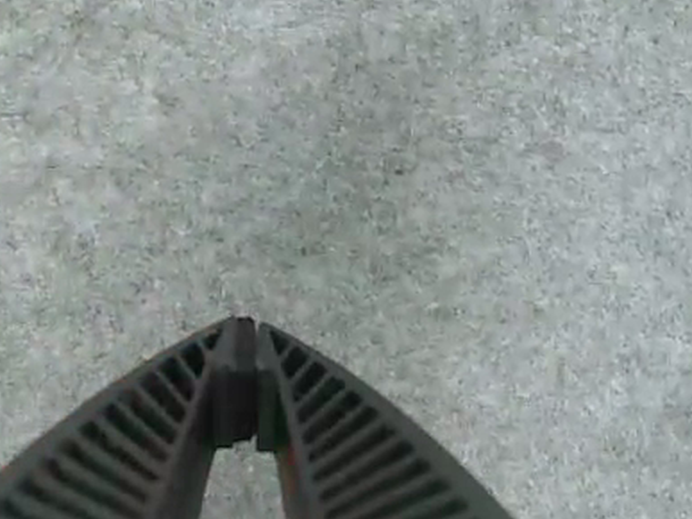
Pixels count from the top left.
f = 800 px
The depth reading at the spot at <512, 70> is 36.4cm.
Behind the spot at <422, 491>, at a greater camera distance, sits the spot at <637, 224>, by 26.6cm.
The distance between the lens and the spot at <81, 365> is 29.8cm.
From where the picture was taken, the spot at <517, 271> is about 34.5cm away.
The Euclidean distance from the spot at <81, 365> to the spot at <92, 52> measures 12.7cm.
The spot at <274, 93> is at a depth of 33.6cm.
